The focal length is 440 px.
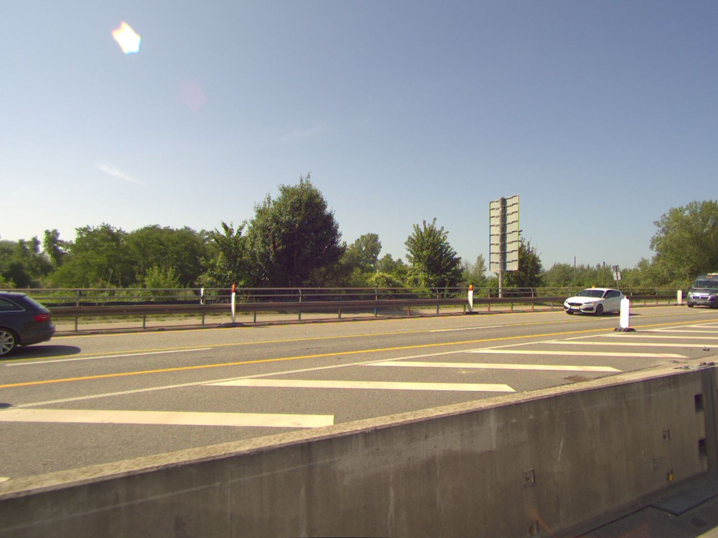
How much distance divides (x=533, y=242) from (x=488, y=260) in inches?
204

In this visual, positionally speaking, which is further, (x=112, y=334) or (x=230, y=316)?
(x=230, y=316)

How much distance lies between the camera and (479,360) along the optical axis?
32.7ft

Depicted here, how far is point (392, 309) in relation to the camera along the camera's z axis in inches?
899

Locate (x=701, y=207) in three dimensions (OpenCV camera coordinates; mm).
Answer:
(40210, -6894, 53255)

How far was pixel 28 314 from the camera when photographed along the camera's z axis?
9.68m

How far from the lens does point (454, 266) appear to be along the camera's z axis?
32.7 m

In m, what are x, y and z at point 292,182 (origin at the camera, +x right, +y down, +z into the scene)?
(-3.49, -4.39, 23.15)

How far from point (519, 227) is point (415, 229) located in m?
7.33

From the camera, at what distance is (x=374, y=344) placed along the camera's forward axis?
11.8 m

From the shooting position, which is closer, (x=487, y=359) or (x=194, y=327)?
(x=487, y=359)

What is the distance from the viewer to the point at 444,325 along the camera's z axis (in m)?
16.7

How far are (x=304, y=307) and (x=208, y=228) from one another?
6.19 metres

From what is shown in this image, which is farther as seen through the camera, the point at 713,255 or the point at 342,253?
the point at 713,255

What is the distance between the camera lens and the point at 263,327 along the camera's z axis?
48.5 feet

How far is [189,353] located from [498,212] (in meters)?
27.3

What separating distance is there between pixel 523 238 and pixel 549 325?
20.2 m

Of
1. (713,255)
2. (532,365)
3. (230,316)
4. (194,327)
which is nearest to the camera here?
(532,365)

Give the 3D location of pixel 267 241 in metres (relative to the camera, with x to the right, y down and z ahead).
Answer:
(-4.61, -1.34, 22.18)

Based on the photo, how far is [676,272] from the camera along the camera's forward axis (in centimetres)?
5529

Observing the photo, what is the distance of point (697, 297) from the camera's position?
34.1 m

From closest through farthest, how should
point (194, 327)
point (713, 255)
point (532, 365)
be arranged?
point (532, 365) < point (194, 327) < point (713, 255)

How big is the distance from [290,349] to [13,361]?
5.61 metres
